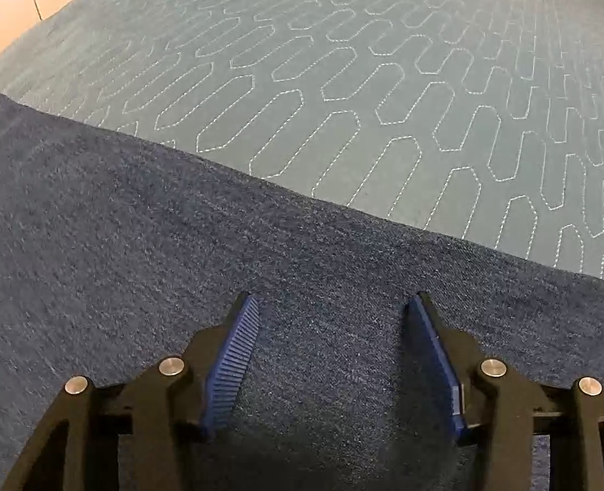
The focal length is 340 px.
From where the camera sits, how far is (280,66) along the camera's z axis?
19.9 centimetres

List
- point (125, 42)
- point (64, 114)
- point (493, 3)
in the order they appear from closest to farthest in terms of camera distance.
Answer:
point (64, 114)
point (125, 42)
point (493, 3)

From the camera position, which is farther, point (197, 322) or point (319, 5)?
point (319, 5)

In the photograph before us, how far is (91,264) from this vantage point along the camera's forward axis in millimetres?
133

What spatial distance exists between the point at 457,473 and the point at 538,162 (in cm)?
17.5

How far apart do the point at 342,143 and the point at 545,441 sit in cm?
16.9

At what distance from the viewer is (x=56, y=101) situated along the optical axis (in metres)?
0.192

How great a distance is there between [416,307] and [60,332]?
5.73 inches

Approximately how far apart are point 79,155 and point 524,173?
25.5 cm

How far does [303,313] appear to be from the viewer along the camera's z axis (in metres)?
0.122

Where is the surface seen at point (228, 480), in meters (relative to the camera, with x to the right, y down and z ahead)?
(-0.027, 0.081, 0.096)

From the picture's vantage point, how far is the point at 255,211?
145mm

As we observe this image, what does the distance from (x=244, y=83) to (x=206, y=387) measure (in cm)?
17.7

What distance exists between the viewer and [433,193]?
0.504ft

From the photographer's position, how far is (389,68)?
201 millimetres

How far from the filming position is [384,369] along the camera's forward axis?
0.369 feet

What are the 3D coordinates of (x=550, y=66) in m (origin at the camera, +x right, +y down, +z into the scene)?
(0.233, -0.168, 0.226)

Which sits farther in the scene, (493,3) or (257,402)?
(493,3)

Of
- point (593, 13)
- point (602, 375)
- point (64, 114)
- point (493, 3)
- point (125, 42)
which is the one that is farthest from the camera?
point (593, 13)

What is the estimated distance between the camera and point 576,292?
0.119 meters

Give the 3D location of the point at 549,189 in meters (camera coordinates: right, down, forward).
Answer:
(0.141, -0.030, 0.156)

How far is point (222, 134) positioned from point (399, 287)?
117 millimetres

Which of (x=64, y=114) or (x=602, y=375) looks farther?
(x=64, y=114)
